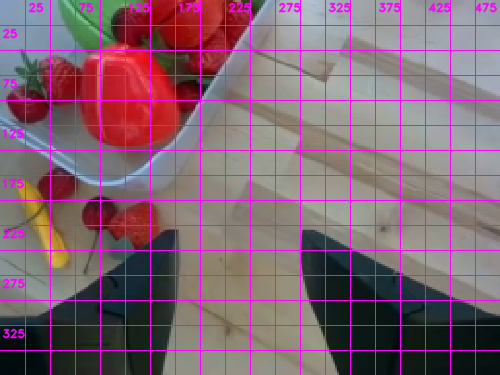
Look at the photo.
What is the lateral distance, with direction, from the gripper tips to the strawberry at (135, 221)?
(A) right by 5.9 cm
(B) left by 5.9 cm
(B) left by 5.9 cm
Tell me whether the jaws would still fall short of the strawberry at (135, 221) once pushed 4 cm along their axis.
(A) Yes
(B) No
(A) Yes
